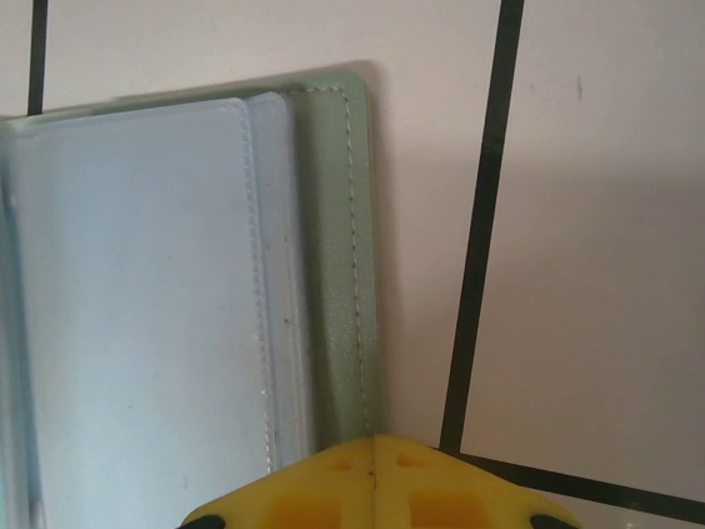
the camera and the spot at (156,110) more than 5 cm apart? yes
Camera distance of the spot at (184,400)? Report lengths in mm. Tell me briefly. In this image, the depth of the spot at (184,400) is roughly 99 mm.
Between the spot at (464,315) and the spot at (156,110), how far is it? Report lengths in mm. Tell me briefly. The straight-line distance between the spot at (156,110) and the spot at (464,315) is 72 mm.
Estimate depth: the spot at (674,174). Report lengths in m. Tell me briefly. In camera coordinates, the spot at (674,174) has a depth of 0.08 m.
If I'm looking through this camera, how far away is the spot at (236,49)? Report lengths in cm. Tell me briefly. Measured from the camera, the spot at (236,49) is 10 cm away.
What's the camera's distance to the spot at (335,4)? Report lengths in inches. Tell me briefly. The spot at (335,4) sits 4 in from the camera.
